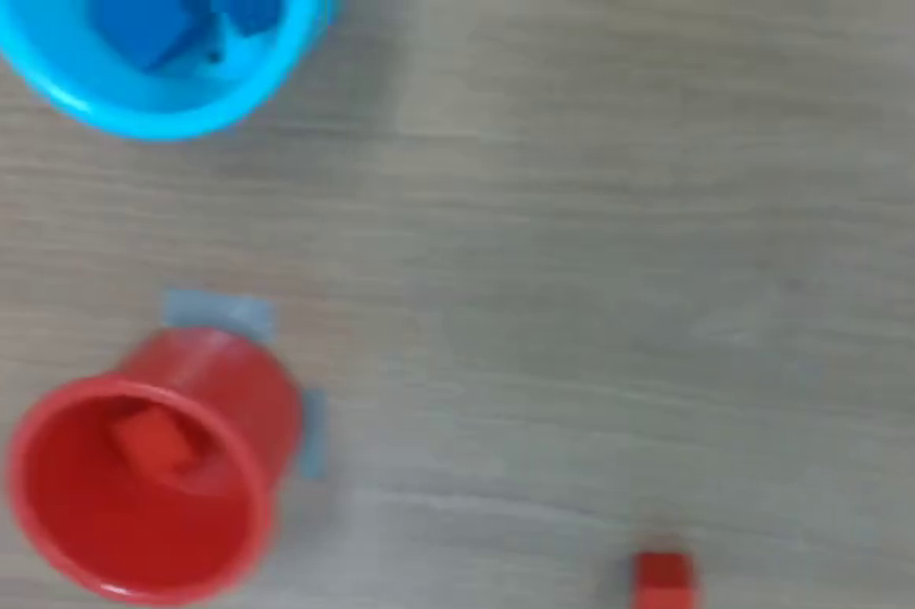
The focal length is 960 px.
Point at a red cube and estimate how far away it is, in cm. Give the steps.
Pixel: (666, 589)
Endpoints: (635, 594), (695, 594)
Span in the image = 695 - 635 = 60 px
True span ~ 2.5 cm
Depth = focal length * true span / span in the image = 960 * 2.5 / 60 = 40.0 cm
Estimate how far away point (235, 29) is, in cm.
33.4
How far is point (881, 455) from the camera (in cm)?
39.8
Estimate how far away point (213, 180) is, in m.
0.366
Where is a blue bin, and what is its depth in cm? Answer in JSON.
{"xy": [123, 106], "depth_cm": 28.8}
